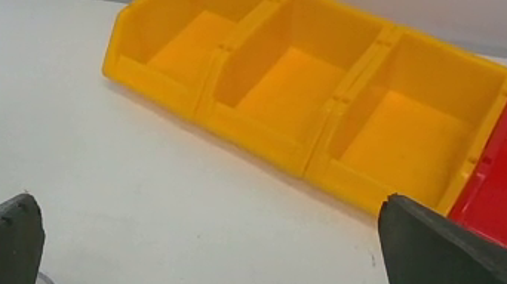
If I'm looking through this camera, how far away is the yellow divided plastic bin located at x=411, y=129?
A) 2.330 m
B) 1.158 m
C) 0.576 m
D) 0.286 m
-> C
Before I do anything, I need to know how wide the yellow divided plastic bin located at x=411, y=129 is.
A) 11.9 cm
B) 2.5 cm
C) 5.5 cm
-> A
